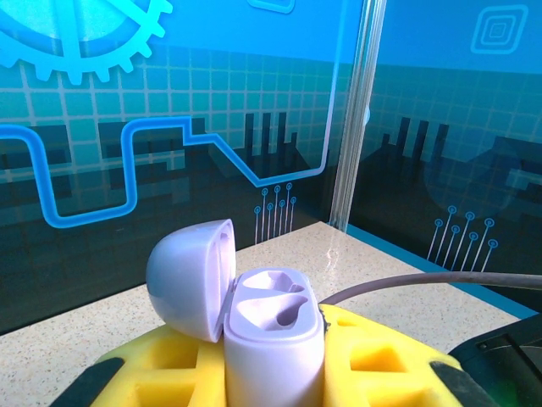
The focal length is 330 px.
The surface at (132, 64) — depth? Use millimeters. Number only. 474
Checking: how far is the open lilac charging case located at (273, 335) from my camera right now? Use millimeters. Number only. 61
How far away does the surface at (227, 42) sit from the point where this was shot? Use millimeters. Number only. 558
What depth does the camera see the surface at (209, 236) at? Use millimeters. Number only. 71
